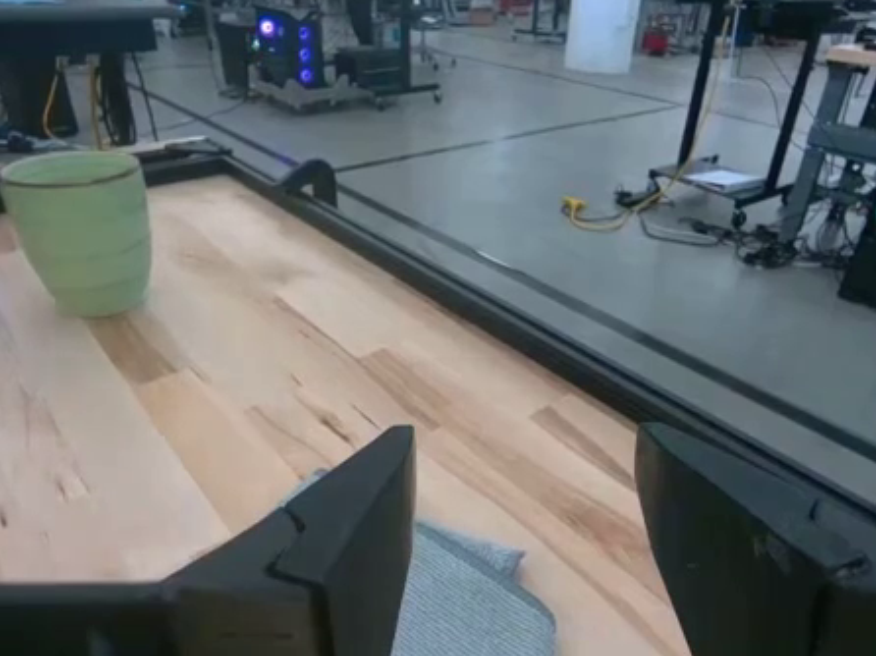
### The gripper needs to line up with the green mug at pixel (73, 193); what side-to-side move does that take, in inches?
The TCP must translate sideways to align with the green mug at pixel (73, 193), by 10.5in to the left.

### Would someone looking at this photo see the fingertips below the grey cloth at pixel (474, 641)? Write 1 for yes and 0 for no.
0.

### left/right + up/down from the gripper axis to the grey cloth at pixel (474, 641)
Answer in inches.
Aligning the claw with the grey cloth at pixel (474, 641) in the gripper frame takes 0.3in to the left and 5.6in down.

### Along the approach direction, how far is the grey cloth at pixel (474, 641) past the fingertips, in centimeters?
The approach depth from the fingertips to the grey cloth at pixel (474, 641) is about 9.5cm.

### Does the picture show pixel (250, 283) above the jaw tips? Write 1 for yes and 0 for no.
1.

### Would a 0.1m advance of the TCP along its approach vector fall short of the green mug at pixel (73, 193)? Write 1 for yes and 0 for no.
1

